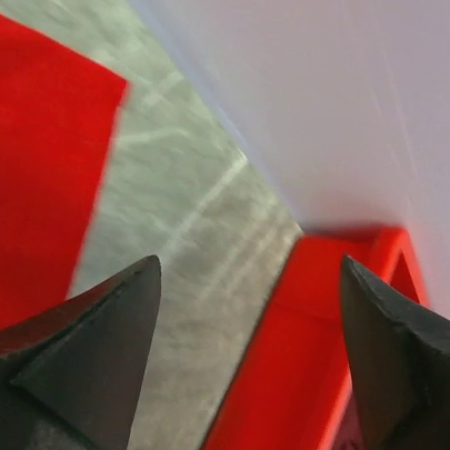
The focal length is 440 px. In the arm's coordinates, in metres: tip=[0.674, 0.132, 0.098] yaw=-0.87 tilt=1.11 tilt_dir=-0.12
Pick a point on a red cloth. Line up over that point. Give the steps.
Red cloth: pixel (6, 113)
Spot straight below the gripper: (114, 234)
Gap right in the image ≈ -0.041 m
Gap up in the image ≈ 0.053 m
Image right, in the arm's axes = (cos(yaw), sin(yaw)) = (cos(-0.87), sin(-0.87)) = (0.645, -0.764)
Image up, in the arm's axes = (-sin(yaw), cos(yaw)) = (0.764, 0.645)
Move = gap right × image right + gap up × image up = -0.041 × (0.645, -0.764) + 0.053 × (0.764, 0.645) = (0.014, 0.066) m
Goal = tip + move = (0.674, 0.132) + (0.014, 0.066) = (0.688, 0.198) m
Distance to move = √(0.014² + 0.066²) = 0.067 m
Lined up before the move (within 0.02 m)? 0.067 ≥ 0.02, so no
